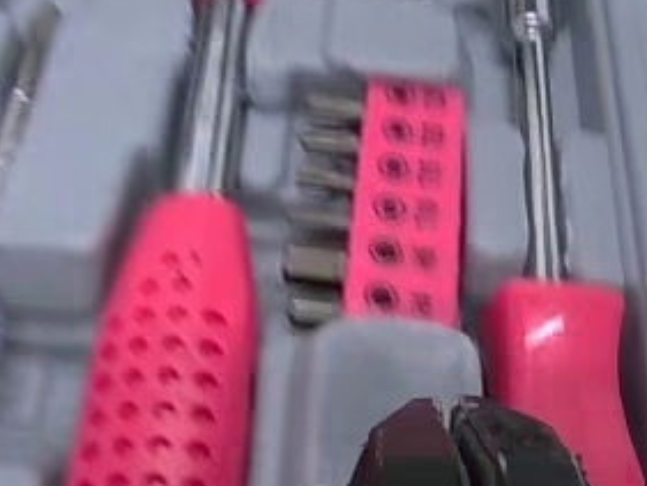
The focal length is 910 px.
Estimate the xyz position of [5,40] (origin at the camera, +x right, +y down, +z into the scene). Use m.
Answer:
(-0.050, -0.032, 0.151)

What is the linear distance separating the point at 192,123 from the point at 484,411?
7.7 centimetres

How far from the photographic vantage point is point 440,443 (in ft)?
0.25

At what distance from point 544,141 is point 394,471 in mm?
95

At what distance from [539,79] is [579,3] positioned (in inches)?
0.81

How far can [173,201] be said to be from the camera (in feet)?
0.43

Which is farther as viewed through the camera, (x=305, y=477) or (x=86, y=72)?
(x=86, y=72)

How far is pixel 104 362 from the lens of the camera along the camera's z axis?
0.12 meters

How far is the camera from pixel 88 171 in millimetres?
136

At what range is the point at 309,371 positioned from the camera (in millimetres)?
117

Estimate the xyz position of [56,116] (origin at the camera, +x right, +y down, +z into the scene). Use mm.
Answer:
(-40, -19, 142)

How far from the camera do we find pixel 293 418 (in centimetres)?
11.6

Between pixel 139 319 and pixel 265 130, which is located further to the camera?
pixel 265 130

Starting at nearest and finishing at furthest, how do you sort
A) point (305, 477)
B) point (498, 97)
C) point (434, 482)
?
point (434, 482), point (305, 477), point (498, 97)

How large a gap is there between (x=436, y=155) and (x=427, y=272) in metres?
0.02

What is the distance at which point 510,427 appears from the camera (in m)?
0.08

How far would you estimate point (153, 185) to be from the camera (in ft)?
0.46

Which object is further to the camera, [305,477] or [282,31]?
[282,31]

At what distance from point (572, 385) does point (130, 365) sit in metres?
0.06

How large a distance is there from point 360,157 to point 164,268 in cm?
3.7

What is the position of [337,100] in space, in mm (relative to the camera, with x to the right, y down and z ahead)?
(3, -23, 152)

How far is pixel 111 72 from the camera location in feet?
0.49

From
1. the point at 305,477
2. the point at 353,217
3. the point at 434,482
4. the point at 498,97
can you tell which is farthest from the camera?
the point at 498,97
